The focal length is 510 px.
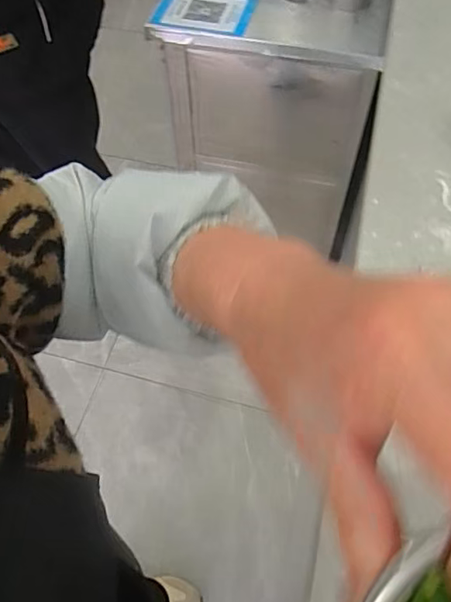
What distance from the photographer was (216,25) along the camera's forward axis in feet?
3.26

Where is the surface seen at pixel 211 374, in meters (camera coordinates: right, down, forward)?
(-0.041, 0.198, 1.410)

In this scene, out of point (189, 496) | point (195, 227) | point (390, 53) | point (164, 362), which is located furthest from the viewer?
point (164, 362)

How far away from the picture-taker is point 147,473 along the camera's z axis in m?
1.29

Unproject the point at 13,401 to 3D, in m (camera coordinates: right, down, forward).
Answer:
(-0.096, 0.045, 0.231)

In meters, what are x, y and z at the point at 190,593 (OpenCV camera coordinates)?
(-0.077, 0.623, 1.138)

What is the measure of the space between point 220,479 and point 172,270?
1.13 m

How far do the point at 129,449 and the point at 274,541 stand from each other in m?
0.41

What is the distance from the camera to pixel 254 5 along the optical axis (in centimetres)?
102.2

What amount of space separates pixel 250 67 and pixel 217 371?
0.78 meters

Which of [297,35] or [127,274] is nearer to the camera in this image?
[127,274]

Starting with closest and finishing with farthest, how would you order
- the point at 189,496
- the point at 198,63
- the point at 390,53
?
the point at 390,53 < the point at 198,63 < the point at 189,496

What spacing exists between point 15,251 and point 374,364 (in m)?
0.20

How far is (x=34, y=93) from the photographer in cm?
81.4

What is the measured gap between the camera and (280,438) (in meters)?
1.33

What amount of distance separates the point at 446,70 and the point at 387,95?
88 mm

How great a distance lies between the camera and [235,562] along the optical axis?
46.35 inches

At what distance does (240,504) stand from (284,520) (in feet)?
0.36

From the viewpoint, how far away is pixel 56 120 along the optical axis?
0.89 meters

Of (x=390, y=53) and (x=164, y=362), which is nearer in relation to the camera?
(x=390, y=53)

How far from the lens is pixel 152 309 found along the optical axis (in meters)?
0.26

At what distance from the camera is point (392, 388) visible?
0.13m

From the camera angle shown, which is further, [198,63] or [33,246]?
[198,63]
